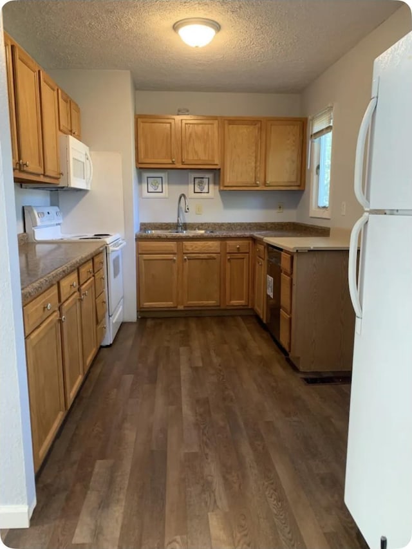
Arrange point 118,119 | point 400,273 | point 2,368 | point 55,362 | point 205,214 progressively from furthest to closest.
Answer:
point 205,214 → point 118,119 → point 55,362 → point 2,368 → point 400,273

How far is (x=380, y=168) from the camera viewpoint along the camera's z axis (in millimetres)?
1187

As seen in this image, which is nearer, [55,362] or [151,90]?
[55,362]

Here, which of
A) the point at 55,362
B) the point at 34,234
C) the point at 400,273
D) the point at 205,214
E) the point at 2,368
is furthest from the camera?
the point at 205,214

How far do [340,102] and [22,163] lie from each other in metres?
2.62

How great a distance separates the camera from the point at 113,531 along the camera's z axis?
1.41 m

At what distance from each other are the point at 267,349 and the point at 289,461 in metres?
1.46

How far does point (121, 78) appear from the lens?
12.0 ft

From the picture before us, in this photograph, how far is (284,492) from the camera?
161 cm

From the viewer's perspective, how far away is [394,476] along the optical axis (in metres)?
1.11

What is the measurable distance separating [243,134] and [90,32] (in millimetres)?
1877

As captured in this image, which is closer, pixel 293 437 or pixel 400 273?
pixel 400 273

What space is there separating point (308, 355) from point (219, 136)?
8.35 ft

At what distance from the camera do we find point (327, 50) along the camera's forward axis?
10.2 ft

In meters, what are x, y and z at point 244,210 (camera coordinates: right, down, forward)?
(0.46, -0.77, 4.62)

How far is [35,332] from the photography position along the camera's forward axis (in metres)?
1.57

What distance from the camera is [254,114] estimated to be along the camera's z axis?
442 centimetres

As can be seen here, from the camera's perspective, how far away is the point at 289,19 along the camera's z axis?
2.57 metres

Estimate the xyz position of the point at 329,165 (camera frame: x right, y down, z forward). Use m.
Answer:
(1.20, -1.06, 3.74)

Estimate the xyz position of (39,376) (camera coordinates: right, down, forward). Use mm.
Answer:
(-707, 432, 1632)

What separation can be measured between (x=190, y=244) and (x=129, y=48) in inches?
72.1

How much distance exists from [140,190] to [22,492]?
3.51m

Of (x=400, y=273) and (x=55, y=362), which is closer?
(x=400, y=273)
